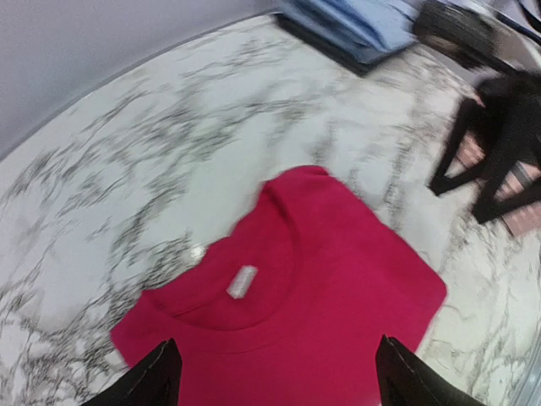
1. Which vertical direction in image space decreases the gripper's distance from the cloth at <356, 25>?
Up
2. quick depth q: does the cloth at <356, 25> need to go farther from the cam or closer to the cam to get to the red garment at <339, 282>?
Closer
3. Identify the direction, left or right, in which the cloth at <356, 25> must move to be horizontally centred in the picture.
Left
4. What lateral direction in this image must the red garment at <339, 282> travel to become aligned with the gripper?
Left
